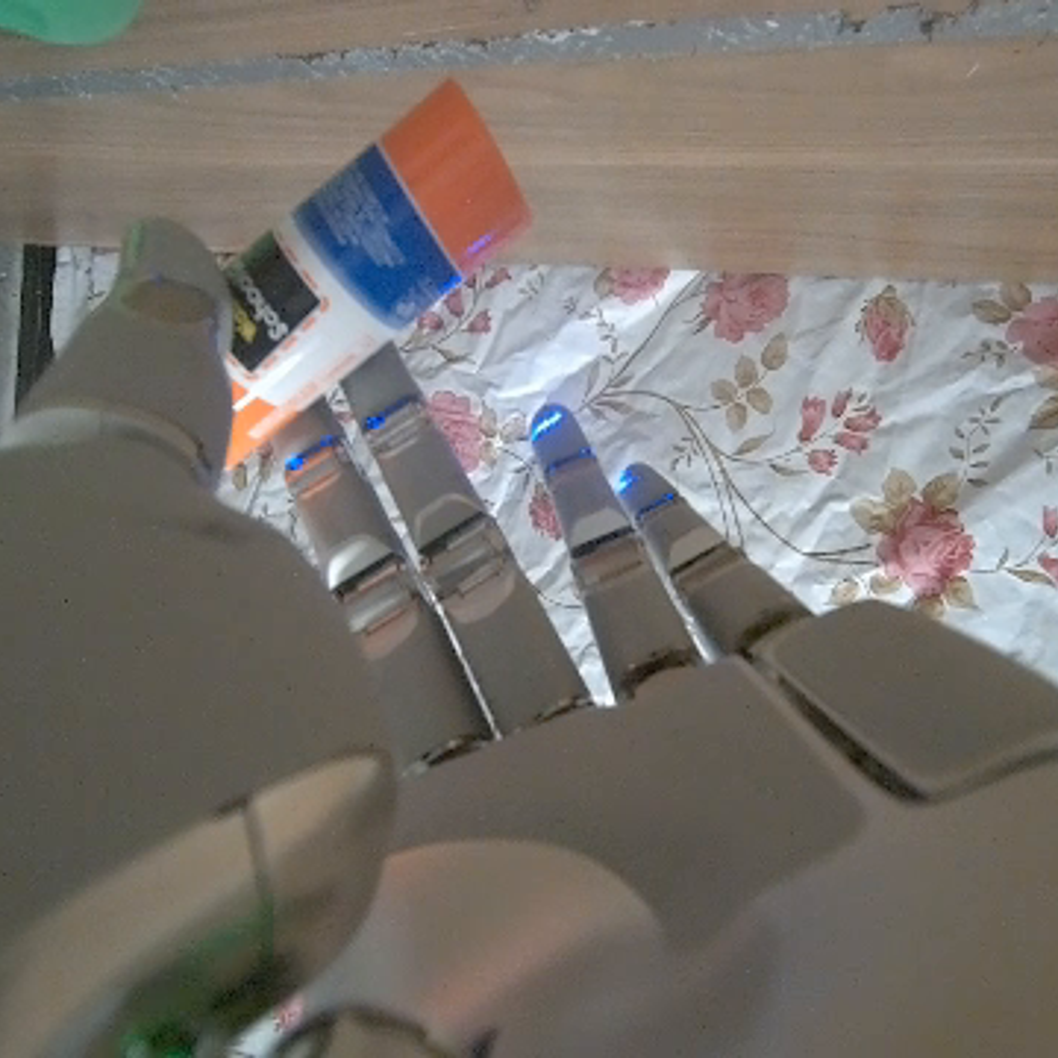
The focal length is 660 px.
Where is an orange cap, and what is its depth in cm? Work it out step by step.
Position in the image: (442, 148)
Endpoints: (417, 201), (497, 152)
Size in the image = √((497 - 417)² + (201 - 152)²) = 94 px
Real size ≈ 1.6 cm
Depth = focal length · real size / size in the image = 660 · 1.6 / 94 = 11.2 cm
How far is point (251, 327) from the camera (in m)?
0.118
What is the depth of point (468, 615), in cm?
11.8
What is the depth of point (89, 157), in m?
0.441
